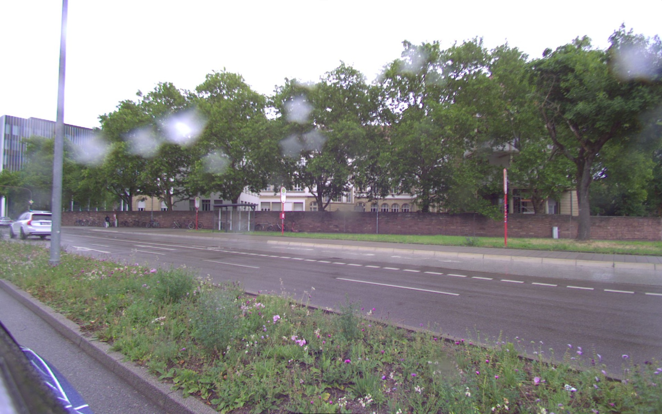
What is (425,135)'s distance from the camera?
2795 centimetres

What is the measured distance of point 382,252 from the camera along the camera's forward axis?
54.1ft

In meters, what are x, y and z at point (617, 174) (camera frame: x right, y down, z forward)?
(27.63, -2.89, 32.61)

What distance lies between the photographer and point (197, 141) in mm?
35864

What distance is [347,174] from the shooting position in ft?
101

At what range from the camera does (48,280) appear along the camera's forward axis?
270 inches

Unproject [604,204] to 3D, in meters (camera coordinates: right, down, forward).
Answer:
(53.79, -0.27, 66.38)

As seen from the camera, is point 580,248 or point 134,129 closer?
point 580,248

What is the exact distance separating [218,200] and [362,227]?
92.0ft

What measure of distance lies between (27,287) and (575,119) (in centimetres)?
2135

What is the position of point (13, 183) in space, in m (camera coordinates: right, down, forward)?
(-50.03, -3.57, 55.11)

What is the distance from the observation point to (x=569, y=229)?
3367 cm

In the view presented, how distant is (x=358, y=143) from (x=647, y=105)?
19.8m

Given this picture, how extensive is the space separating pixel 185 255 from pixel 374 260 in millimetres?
7915

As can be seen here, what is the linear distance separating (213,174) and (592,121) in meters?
28.8

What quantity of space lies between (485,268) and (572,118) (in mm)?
10766

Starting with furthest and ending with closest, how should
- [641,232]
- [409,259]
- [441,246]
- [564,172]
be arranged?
[641,232]
[564,172]
[441,246]
[409,259]

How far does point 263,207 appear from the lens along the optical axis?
70402 mm

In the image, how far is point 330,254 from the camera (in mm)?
15888

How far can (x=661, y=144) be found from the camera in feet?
51.1

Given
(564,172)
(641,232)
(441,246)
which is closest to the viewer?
(441,246)

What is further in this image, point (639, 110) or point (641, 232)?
point (641, 232)

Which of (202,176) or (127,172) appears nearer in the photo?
(202,176)
